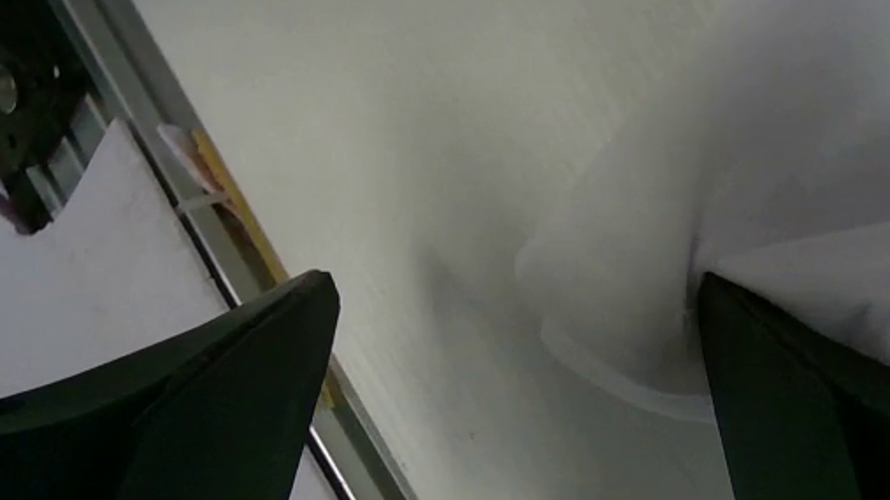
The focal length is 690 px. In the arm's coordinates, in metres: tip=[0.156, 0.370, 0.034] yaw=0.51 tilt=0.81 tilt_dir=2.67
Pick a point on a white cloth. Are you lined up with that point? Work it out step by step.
White cloth: at (880, 157)
Spot straight below the gripper: (560, 265)
Gap right in the picture ≈ 0.066 m
Gap up in the picture ≈ 0.033 m
Picture right, in the arm's axes = (cos(yaw), sin(yaw)) = (cos(0.51), sin(0.51)) = (0.873, 0.488)
Picture up, in the arm's axes = (-sin(yaw), cos(yaw)) = (-0.488, 0.873)
Move = gap right × picture right + gap up × picture up = 0.066 × (0.873, 0.488) + 0.033 × (-0.488, 0.873) = (0.042, 0.061) m
New position = tip + move = (0.156, 0.370) + (0.042, 0.061) = (0.198, 0.431) m
Length of the move = √(0.042² + 0.061²) = 0.074 m
Lined up (within 0.02 m)? 0.074 ≥ 0.02, so no
